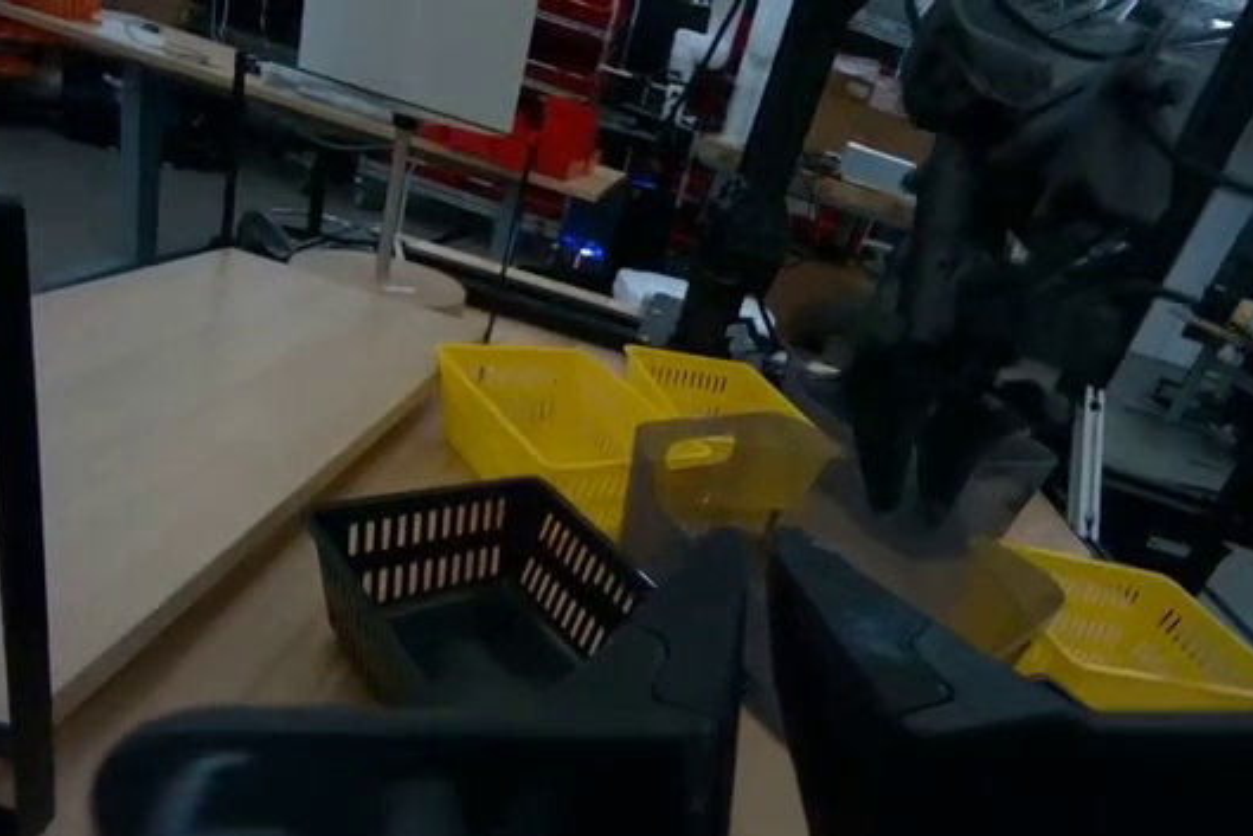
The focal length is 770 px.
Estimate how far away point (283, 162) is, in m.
3.287
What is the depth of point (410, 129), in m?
0.573
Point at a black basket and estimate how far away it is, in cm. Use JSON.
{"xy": [465, 569], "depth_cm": 37.6}
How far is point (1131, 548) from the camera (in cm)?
78.8
